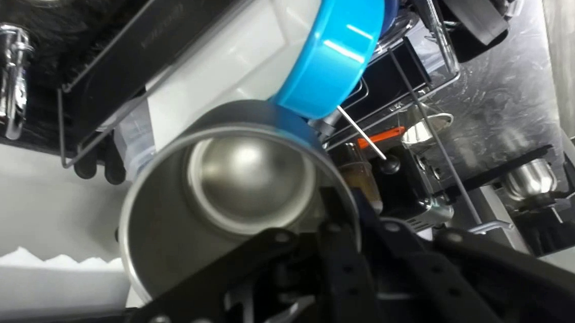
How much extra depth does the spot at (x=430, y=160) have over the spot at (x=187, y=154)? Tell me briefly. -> Roughly 101.3 cm.
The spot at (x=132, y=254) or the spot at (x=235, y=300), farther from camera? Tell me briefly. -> The spot at (x=132, y=254) is the more distant one.
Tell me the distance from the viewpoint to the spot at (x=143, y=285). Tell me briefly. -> Estimated at 14.5 cm.
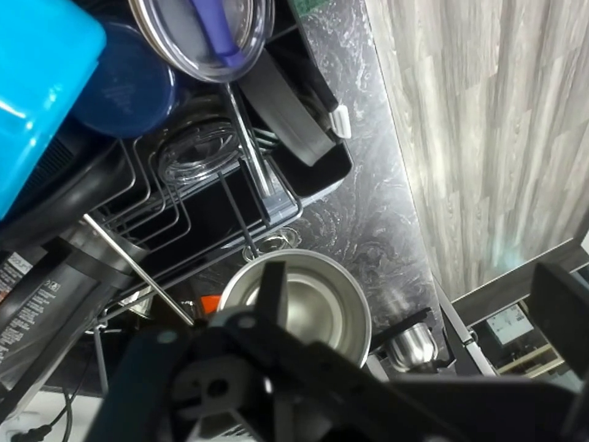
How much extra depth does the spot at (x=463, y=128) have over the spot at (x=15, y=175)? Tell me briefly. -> Roughly 221.7 cm.
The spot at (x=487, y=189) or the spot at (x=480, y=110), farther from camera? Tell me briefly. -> The spot at (x=487, y=189) is the more distant one.
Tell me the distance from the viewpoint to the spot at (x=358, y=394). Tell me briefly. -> Estimated at 8.2 cm.
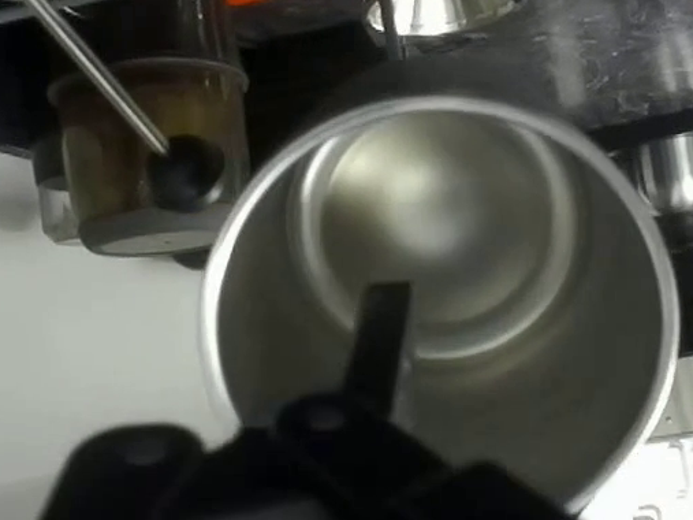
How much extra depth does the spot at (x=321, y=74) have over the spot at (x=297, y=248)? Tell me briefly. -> Roughly 64.3 cm.
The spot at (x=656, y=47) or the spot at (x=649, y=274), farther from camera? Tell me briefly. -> The spot at (x=656, y=47) is the more distant one.
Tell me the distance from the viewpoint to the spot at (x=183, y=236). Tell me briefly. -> Estimated at 60.3 cm.
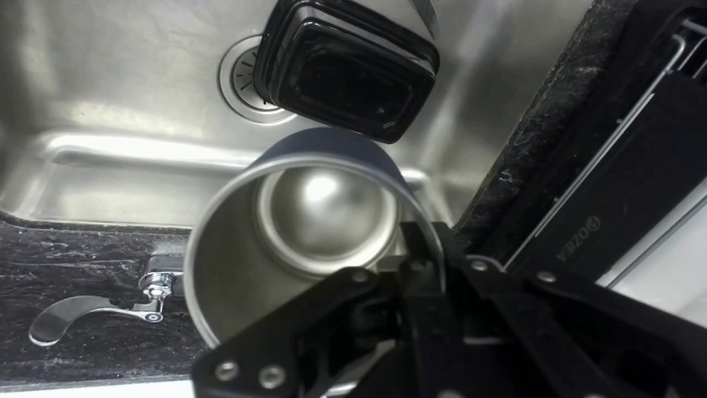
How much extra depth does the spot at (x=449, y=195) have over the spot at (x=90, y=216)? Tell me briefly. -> Roughly 12.6 cm.
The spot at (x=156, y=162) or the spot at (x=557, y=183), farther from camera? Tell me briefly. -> The spot at (x=156, y=162) is the more distant one.
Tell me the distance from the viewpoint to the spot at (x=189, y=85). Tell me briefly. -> Estimated at 47.6 cm.
